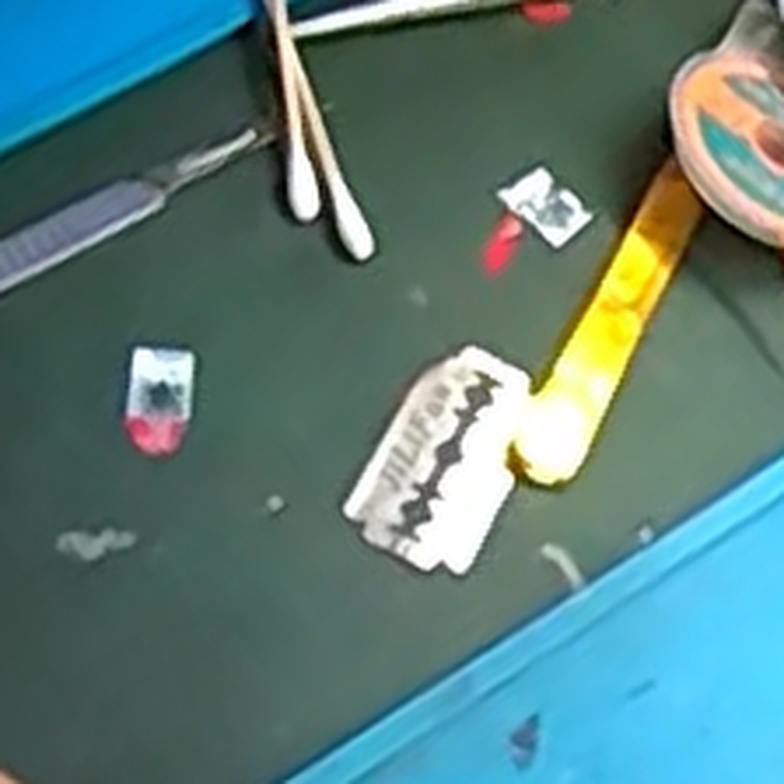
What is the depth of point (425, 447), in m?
0.33
